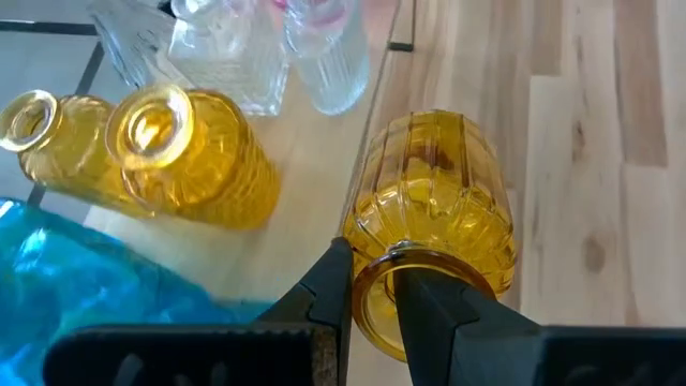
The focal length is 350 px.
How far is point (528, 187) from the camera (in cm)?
36.5
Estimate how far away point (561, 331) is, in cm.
3.6
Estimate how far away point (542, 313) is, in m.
0.327
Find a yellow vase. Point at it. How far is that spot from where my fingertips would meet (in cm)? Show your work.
Where the fingertips would meet: pixel (377, 256), depth ≈ 11.0 cm
Yellow vase: pixel (427, 220), depth ≈ 9.9 cm
Forward = object depth − fingertip depth = 9.9 − 11.0 = -1.1 cm
Right of the fingertips ≈ 1.3 cm
Down from the fingertips ≈ -1.2 cm
Distance = √(forward² + right² + down²) = √((-1.1)² + 1.3² + (-1.2)²) = 2.1 cm
